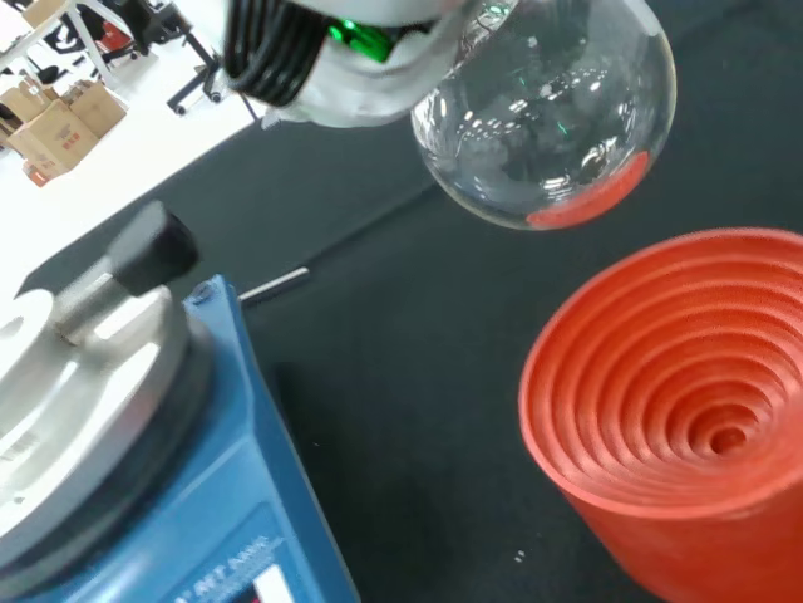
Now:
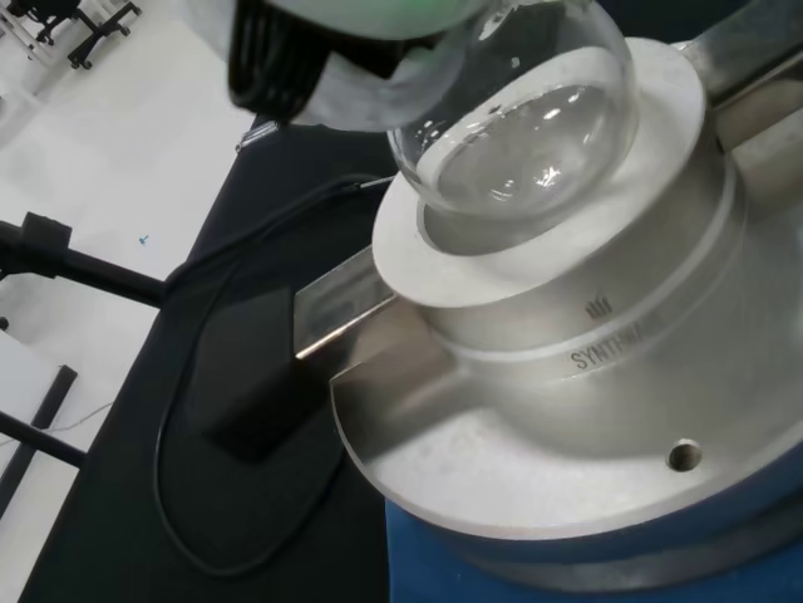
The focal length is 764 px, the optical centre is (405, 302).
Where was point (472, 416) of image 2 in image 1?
out of view
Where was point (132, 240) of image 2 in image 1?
out of view
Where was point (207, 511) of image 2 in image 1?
out of view
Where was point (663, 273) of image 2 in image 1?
[22, 412]
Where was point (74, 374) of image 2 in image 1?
out of view
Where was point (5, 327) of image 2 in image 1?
out of view
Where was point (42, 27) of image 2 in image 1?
out of view
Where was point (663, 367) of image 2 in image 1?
[30, 461]
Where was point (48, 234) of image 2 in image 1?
out of view
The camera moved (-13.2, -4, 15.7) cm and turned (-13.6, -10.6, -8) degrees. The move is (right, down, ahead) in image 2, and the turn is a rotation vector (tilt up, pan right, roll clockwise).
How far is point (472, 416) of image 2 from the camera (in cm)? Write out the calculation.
Same point in image 1: out of view, so can't triangulate
Depth by eye ~ 16.5 cm
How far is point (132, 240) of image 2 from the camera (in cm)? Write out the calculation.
Same point in image 1: out of view, so can't triangulate
Depth by eye ~ 290.2 cm
